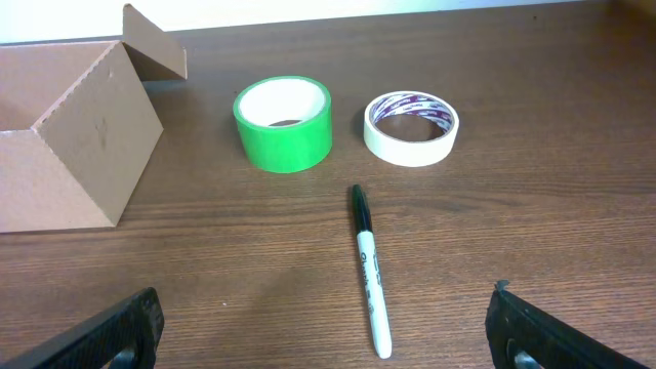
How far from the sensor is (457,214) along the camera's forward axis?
0.270 metres

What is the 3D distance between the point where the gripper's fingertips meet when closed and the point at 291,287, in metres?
0.146

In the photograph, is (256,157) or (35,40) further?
(35,40)

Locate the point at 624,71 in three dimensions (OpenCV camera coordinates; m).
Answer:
(0.372, -0.139, 0.410)

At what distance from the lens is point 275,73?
17.28 inches

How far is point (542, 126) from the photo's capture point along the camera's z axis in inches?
13.49

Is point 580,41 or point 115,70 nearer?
point 115,70

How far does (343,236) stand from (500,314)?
0.176 meters

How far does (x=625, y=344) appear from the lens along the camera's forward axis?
19.9cm

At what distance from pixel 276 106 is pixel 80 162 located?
0.179 m

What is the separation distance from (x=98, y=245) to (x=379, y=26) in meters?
0.482

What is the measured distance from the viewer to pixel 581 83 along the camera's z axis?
1.292ft

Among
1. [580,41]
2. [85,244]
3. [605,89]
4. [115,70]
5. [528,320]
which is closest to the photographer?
[528,320]

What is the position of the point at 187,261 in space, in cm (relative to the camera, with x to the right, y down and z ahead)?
(-10.4, 5.9, 25.1)

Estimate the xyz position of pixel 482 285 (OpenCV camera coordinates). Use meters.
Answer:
(0.108, 0.071, 0.228)

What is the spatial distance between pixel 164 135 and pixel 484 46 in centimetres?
43.8

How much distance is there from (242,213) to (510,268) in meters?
0.210

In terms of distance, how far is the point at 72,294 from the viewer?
9.31 inches

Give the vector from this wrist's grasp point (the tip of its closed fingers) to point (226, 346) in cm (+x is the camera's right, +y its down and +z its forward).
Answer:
(-6.2, 6.8, 11.3)

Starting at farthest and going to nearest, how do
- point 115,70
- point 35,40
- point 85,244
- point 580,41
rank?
point 35,40 → point 580,41 → point 115,70 → point 85,244

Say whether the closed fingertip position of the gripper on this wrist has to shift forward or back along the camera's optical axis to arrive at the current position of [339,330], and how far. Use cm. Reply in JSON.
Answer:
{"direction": "forward", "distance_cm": 11.7}

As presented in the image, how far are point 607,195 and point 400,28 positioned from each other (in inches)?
14.57

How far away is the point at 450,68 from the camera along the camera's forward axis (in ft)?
1.414

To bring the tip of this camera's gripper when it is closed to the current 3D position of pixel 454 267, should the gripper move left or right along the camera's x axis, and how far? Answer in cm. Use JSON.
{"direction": "right", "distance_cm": 9.3}

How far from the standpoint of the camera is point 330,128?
12.32 inches

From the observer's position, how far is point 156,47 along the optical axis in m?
0.358
